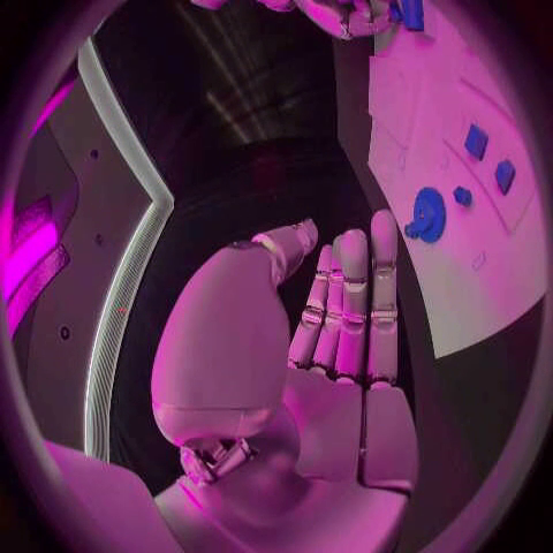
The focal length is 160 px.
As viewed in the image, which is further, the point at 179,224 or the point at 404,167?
the point at 179,224

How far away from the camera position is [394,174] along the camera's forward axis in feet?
0.726

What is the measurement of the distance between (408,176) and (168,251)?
1.430m

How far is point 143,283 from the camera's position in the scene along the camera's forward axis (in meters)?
1.027

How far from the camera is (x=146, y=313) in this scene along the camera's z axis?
2.866ft

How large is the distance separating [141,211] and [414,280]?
1.885 metres

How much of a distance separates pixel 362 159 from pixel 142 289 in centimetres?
155.8

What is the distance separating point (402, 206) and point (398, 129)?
0.109 m

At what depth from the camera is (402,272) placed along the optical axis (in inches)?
10.25

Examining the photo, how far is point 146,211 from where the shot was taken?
1.181 m

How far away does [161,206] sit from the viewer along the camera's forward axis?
1.359 m

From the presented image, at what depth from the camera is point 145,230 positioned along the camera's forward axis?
1133 millimetres

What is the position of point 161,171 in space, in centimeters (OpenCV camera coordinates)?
(-141.1, -101.8, 142.0)

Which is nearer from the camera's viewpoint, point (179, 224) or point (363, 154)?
point (363, 154)

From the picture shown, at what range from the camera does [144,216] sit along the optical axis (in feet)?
3.767

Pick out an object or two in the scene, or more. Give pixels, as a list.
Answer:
- knob [427,213]
- board [461,287]

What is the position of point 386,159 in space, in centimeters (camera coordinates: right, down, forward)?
(21.8, -18.8, 23.8)

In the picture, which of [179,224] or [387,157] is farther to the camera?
[179,224]
